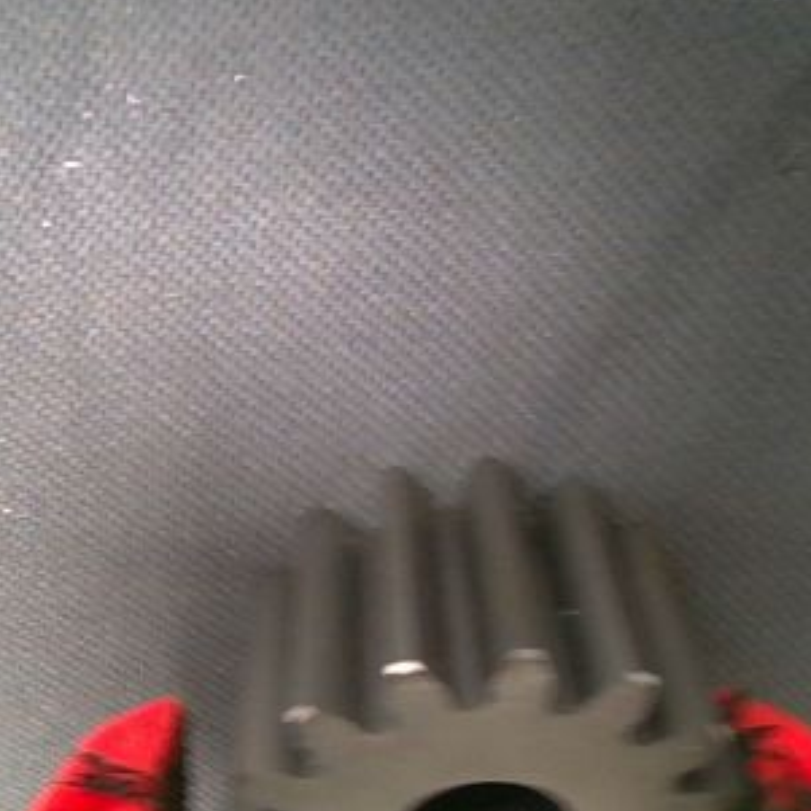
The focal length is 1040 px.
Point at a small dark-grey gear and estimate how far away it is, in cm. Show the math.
Position in the image: (483, 747)
Endpoints: (244, 703), (726, 730)
Size in the image = √((726 − 244)² + (730 − 703)²) = 483 px
True size ≈ 3.6 cm
Distance = focal length × true size / size in the image = 1040 × 3.6 / 483 = 7.8 cm
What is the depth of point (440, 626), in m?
0.078
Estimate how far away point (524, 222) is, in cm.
7.8
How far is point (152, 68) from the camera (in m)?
0.072
